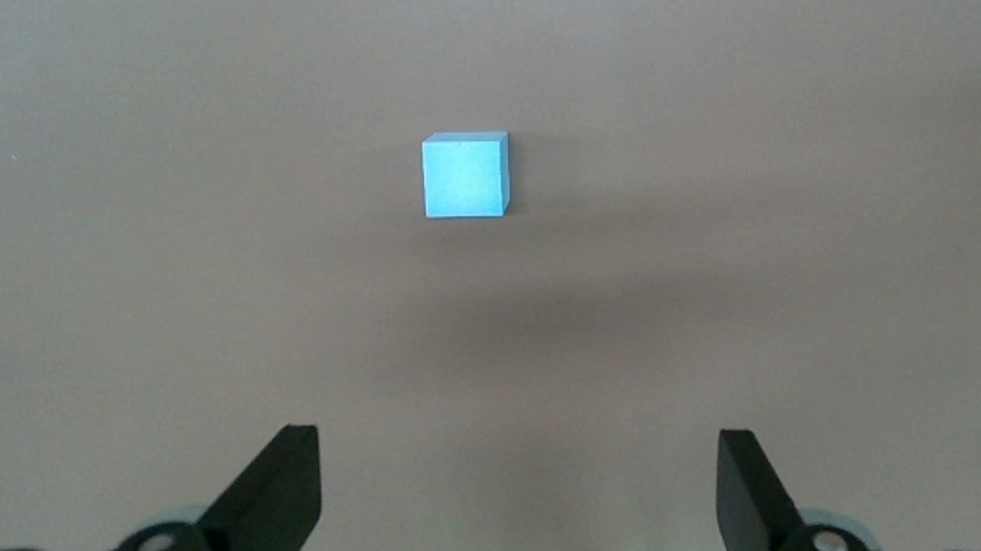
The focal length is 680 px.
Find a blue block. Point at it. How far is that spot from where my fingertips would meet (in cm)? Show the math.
Where the fingertips would meet: at (521, 442), depth ≈ 16.4 cm
Blue block: at (463, 163), depth ≈ 53.6 cm
Ahead = object depth − fingertip depth = 53.6 − 16.4 = 37.2 cm
Right of the fingertips ≈ -6.9 cm
Down from the fingertips ≈ -8.1 cm
Distance = √(ahead² + right² + down²) = √(37.2² + (-6.9)² + (-8.1)²) = 38.7 cm
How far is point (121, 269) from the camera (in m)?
0.602
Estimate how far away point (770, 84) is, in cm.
56.0
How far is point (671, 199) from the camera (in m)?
0.583
